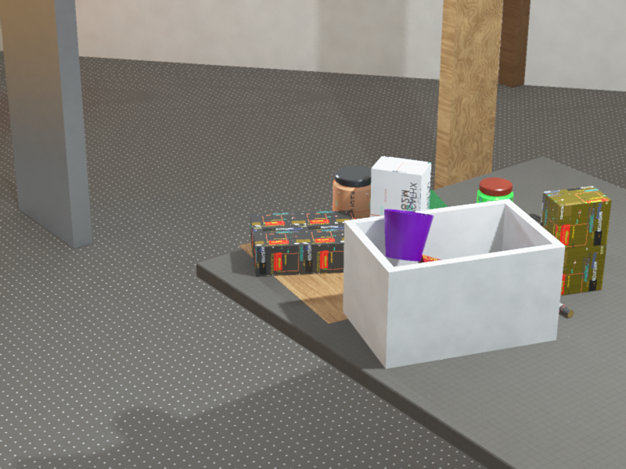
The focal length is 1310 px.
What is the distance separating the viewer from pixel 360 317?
214.2 centimetres

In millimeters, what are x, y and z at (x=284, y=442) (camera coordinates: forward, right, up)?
(3133, -69, -500)

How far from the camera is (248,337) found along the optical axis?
3604 mm

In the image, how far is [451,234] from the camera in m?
2.219

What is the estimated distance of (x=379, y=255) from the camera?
6.685 ft

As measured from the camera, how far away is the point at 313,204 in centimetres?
445.0

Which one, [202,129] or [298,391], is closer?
[298,391]

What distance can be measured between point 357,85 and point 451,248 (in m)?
3.465

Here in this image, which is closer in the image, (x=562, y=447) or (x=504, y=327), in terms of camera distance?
(x=562, y=447)

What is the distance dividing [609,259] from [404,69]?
3398mm

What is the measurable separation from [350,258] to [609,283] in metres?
0.503

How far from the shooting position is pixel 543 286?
2.089 meters

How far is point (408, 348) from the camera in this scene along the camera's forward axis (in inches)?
80.80

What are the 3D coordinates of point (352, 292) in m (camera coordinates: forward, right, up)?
(2.164, 0.066, -0.097)

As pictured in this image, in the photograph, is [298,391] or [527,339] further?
[298,391]

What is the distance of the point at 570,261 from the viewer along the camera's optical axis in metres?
2.261

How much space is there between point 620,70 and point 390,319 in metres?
3.808
